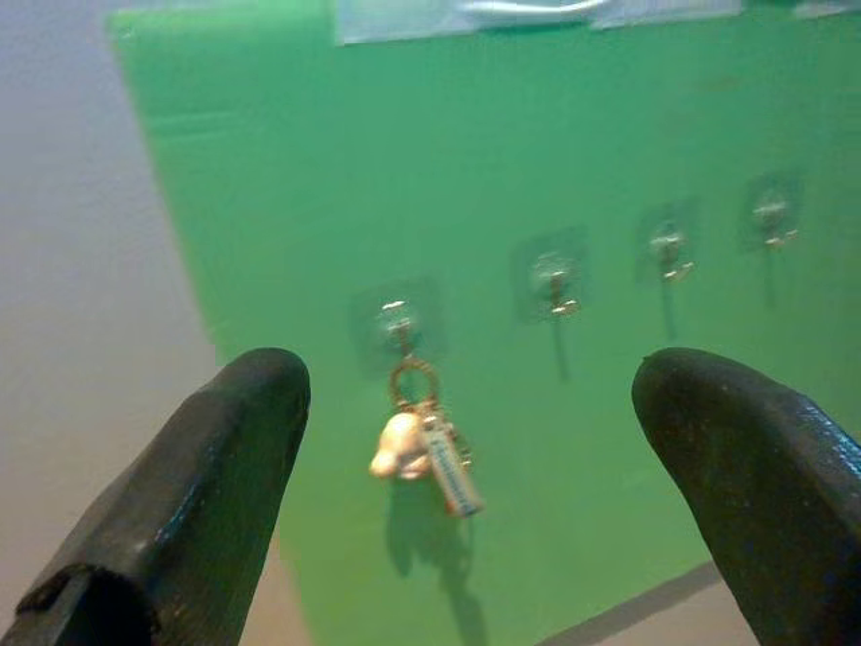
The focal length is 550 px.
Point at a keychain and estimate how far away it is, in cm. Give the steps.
Pixel: (420, 443)
Endpoints: (370, 466), (454, 429)
Apparent span = sqrt((454 - 370)**2 + (466 - 429)**2) = 92 px
Real span ~ 4.8 cm
Distance from the camera = focal length * real span / apparent span = 550 * 4.8 / 92 = 28.7 cm
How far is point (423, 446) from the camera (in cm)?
29.0
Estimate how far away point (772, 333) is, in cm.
41.2
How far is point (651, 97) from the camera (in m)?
0.301
